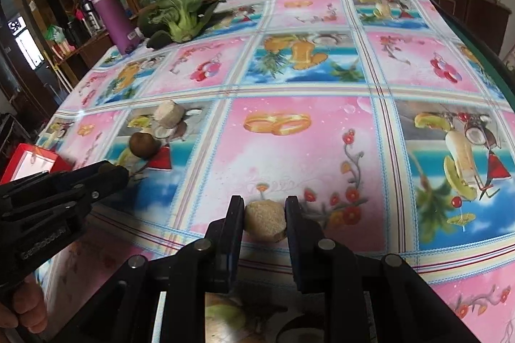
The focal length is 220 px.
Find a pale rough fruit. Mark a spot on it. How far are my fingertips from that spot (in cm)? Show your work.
Where the fingertips would meet: pixel (265, 206), depth ≈ 12.9 cm
Pale rough fruit: pixel (265, 224), depth ≈ 10.8 cm
Forward = object depth − fingertip depth = 10.8 − 12.9 = -2.1 cm
Right of the fingertips ≈ 0.0 cm
Down from the fingertips ≈ 0.4 cm
Total distance = √(forward² + right² + down²) = √((-2.1)² + 0.0² + 0.4²) = 2.1 cm
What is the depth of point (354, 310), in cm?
4.4
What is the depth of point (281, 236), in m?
0.111
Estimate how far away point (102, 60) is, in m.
0.418
